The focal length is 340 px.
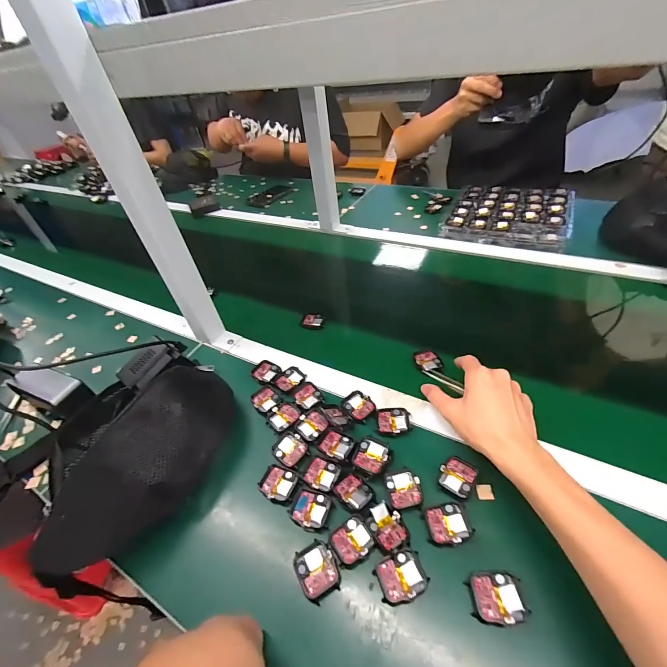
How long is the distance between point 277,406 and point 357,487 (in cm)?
16.0

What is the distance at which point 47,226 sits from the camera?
1687mm

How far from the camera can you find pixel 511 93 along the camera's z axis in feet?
2.472

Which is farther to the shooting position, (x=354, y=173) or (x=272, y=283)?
(x=354, y=173)

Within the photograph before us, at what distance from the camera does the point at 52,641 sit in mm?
958

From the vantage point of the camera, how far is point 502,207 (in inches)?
31.68

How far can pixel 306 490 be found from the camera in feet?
1.295

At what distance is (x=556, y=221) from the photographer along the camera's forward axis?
28.84 inches

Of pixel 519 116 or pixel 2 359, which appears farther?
pixel 519 116

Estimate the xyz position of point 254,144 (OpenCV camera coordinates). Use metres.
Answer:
(-0.270, -0.645, 1.153)

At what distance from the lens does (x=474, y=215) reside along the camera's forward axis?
0.785 meters

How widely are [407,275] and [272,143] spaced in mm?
640

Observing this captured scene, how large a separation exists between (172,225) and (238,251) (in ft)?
1.960

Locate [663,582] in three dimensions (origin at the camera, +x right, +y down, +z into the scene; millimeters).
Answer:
(225, 170, 231)

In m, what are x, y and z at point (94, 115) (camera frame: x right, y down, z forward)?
(-0.258, -0.235, 0.364)

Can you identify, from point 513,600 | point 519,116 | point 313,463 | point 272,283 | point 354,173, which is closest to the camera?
point 513,600

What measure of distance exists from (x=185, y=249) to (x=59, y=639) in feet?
4.017

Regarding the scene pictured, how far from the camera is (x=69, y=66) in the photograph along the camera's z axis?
33.6 cm

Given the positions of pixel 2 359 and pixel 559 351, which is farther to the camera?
pixel 559 351

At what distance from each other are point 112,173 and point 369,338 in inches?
18.87

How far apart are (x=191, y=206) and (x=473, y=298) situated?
0.901 m

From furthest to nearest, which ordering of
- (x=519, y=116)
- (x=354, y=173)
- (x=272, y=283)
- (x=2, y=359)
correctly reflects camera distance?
(x=354, y=173) → (x=272, y=283) → (x=519, y=116) → (x=2, y=359)

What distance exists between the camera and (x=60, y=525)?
1.231 ft
